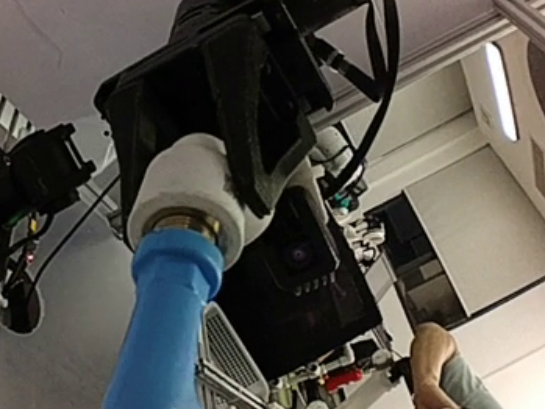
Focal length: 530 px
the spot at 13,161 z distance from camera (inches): 20
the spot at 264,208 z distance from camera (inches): 7
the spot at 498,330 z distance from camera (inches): 180
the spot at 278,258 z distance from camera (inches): 11
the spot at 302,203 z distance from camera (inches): 11
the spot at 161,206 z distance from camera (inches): 6
